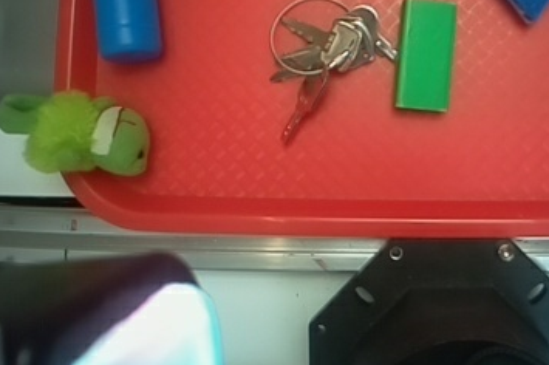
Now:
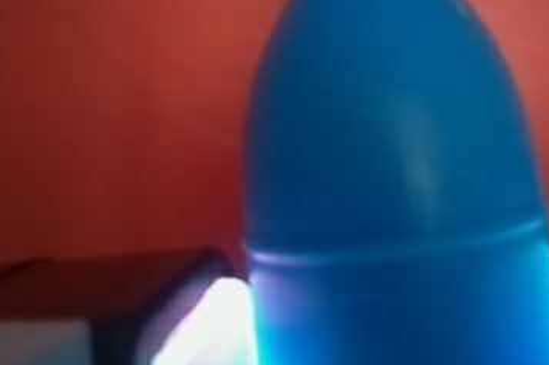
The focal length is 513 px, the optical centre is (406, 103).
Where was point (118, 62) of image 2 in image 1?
out of view
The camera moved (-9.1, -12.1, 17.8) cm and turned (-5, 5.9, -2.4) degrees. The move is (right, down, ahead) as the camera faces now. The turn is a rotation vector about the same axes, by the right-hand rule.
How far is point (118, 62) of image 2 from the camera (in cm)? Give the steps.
Same point in image 1: out of view, so can't triangulate
Estimated depth: about 10.8 cm
